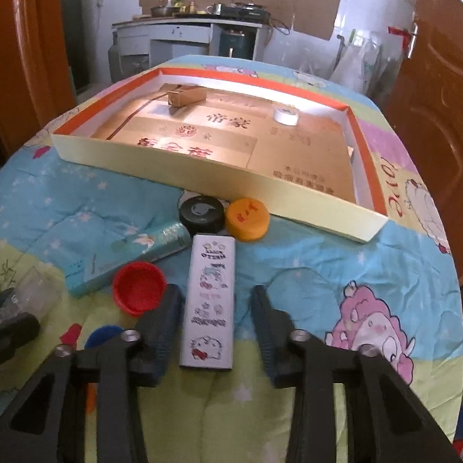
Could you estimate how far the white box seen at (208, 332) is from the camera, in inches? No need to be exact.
4
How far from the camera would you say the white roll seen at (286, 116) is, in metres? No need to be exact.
0.24
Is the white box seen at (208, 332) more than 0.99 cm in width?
Yes
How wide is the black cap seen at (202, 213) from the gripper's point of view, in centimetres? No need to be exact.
3
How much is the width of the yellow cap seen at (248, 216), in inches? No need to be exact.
1
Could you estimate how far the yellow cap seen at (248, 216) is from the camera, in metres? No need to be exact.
0.15
